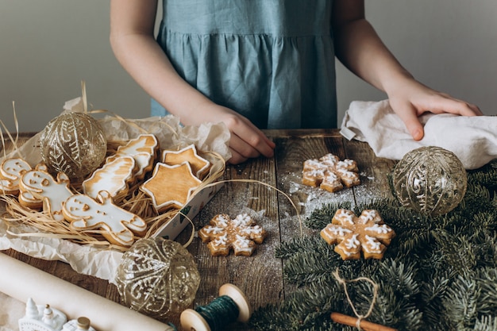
the star-shaped cookie near <171, 186> z distance from camera: 96.4 cm
the gingerbread cookie near <103, 218> z-depth: 90.0 cm
the textured gold bauble near <157, 278> camera distance: 80.3 cm
